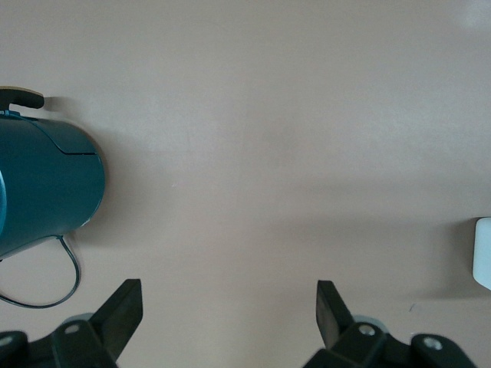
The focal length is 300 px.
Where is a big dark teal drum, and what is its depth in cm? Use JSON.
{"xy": [51, 170], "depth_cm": 44.4}
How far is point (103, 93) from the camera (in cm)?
58.7
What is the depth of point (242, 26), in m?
0.573
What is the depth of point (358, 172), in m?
0.605
